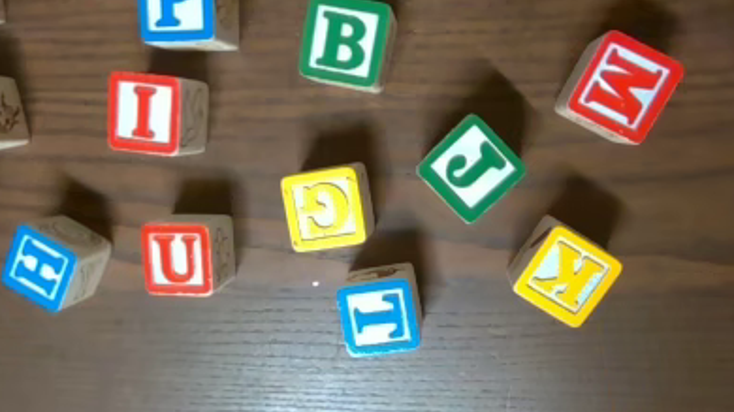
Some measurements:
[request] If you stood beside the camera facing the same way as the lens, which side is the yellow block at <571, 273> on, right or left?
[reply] right
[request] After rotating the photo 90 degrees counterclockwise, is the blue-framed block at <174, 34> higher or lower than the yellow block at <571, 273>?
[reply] lower
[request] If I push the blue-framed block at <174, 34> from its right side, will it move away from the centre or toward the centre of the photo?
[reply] away from the centre
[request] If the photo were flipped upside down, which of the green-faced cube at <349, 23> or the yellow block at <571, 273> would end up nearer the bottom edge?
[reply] the green-faced cube
